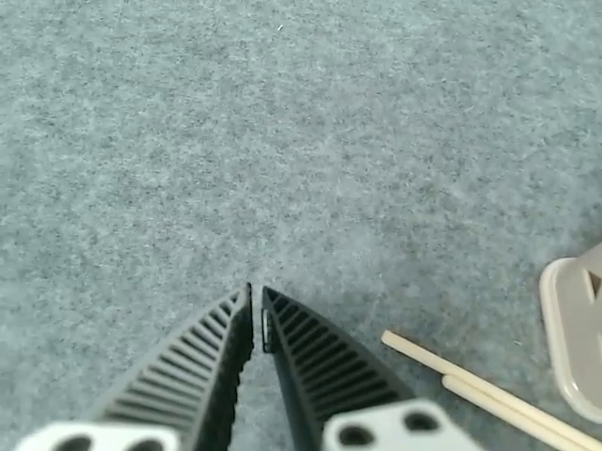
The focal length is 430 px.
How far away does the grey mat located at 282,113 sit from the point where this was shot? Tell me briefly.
The grey mat located at 282,113 sits about 0.196 meters away.
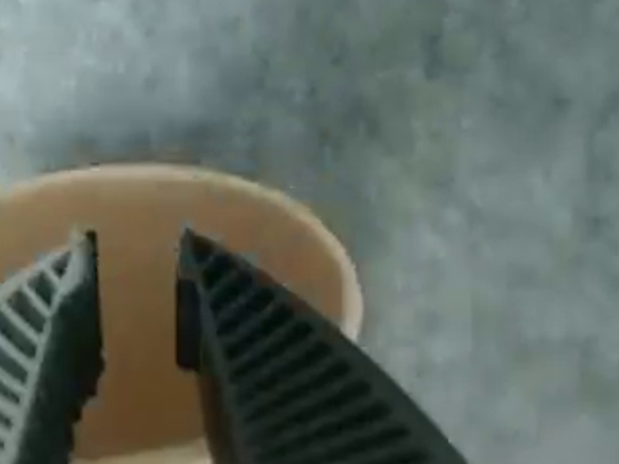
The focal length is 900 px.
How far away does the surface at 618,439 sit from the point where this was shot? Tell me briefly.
The surface at 618,439 sits about 0.214 meters away.
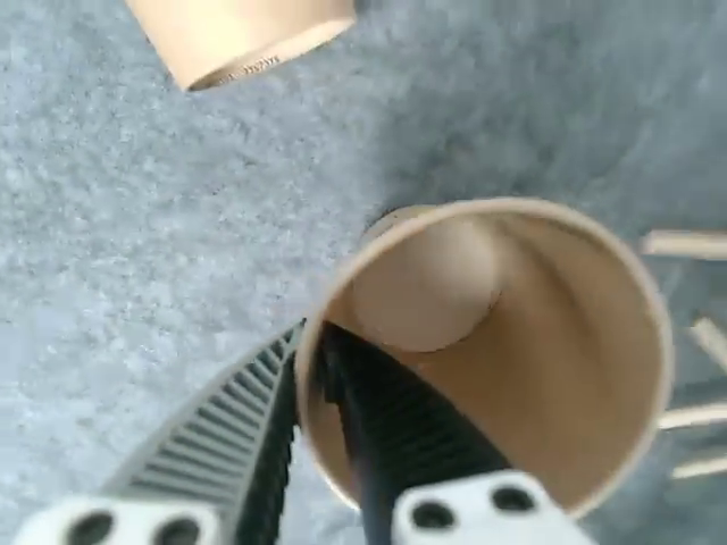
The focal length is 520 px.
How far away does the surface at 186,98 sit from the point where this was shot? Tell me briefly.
The surface at 186,98 sits about 0.163 meters away.
